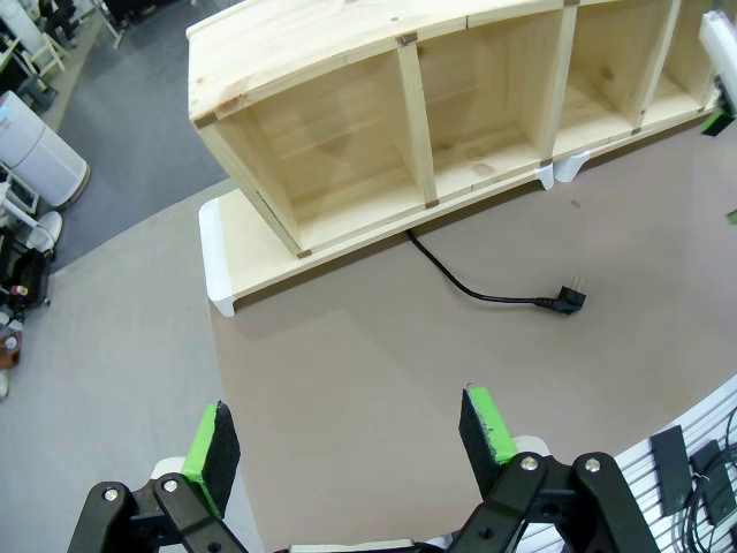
Looking at this photo, is point (412,271) farther from the camera than point (84,50)?
[a] No
[b] Yes
Answer: a
Has point (356,99) got more than 300 mm of space between it and the camera?
[a] Yes
[b] No
Answer: a
distance camera point (572,315)
[a] 274 mm
[b] 1014 mm
[c] 143 mm
[d] 527 mm
Answer: d
By how much does the camera's distance to point (128,303) exceed its distance to point (308,153)?
[a] 1049 mm
[b] 607 mm
[c] 351 mm
Answer: a
please estimate depth for point (375,22)
[a] 341 mm
[b] 171 mm
Answer: a
Using depth, how far is point (128,303) from point (375,22)?
[a] 871 mm
[b] 1777 mm
Answer: b
Can you measure point (84,50) to point (356,99)?
[a] 7823 mm
[b] 2828 mm
[c] 13011 mm
[d] 4703 mm
Answer: d
How much is the distance from point (308,153) to point (412,271)?
[a] 146 mm
[b] 252 mm
Answer: b
